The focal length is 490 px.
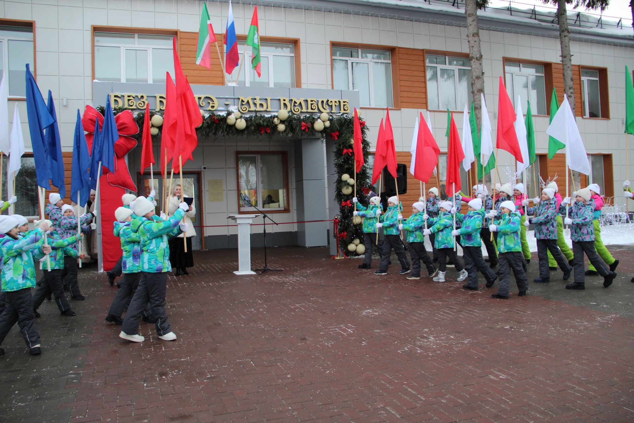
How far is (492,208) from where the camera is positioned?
1134cm

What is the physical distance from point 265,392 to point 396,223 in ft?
22.7

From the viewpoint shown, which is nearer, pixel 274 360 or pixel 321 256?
pixel 274 360

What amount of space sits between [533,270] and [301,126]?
6.69m

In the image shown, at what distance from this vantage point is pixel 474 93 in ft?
49.9

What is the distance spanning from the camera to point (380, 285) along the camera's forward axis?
9.60 meters

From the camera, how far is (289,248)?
1659 cm

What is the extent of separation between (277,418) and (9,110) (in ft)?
45.5

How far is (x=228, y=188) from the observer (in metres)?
16.8

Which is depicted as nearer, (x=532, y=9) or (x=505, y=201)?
(x=505, y=201)

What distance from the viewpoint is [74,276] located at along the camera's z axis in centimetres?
853

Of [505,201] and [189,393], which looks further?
[505,201]

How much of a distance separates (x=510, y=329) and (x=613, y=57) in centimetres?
2106

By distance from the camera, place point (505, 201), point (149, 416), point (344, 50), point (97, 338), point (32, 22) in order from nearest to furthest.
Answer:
point (149, 416), point (97, 338), point (505, 201), point (32, 22), point (344, 50)

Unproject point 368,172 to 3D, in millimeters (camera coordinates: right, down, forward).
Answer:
(1690, -1288, 16188)

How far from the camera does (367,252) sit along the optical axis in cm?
1187

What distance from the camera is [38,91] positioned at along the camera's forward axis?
291 inches

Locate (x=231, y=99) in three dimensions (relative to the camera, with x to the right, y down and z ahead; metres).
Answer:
(-2.21, -2.88, 12.73)

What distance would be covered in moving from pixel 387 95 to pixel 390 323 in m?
13.3

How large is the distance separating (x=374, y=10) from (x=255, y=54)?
238 inches

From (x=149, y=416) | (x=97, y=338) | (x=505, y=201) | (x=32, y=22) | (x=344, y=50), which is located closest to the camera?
(x=149, y=416)

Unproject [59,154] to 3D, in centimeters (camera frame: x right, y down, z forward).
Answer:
(-412, -91, 788)

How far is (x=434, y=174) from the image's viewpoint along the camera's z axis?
19.0m
